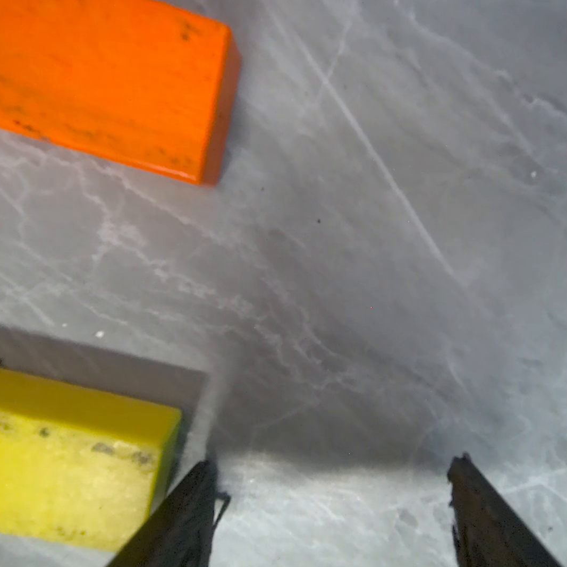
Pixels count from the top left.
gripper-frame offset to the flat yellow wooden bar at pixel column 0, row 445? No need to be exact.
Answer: 73 millimeters to the left, 22 millimeters up, 9 millimeters back.
